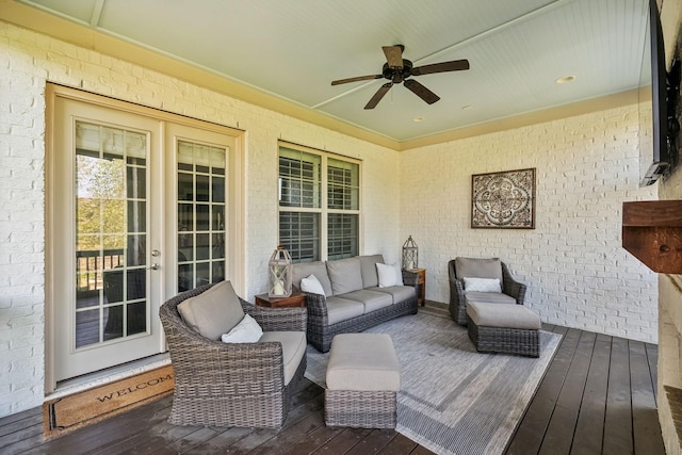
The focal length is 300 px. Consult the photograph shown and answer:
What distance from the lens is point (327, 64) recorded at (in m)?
3.03

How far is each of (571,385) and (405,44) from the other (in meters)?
3.32

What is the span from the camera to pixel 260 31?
99.4 inches

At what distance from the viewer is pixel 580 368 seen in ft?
9.55

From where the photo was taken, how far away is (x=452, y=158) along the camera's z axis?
5.16m

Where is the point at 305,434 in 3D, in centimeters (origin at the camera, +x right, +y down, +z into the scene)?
(-23, 136, 197)

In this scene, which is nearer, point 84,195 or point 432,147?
point 84,195

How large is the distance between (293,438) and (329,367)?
480 millimetres

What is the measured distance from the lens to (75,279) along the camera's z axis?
260 centimetres

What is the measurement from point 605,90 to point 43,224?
5746 millimetres

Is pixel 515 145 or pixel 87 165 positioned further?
pixel 515 145

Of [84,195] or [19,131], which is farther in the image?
[84,195]

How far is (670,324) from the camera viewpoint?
1.85 metres

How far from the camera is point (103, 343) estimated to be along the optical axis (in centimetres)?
274

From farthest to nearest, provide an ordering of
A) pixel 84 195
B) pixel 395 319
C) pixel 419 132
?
pixel 419 132
pixel 395 319
pixel 84 195

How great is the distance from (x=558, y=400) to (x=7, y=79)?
4.83 m

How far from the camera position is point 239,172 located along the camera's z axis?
3.66 metres

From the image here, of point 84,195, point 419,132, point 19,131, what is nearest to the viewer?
point 19,131

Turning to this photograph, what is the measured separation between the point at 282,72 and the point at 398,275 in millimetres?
3275

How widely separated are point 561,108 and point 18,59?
561cm

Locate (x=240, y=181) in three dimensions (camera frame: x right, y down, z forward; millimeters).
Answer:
(-1233, -561, 3666)

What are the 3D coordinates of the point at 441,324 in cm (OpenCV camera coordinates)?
(140, 135, 416)

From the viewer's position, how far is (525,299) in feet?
14.4
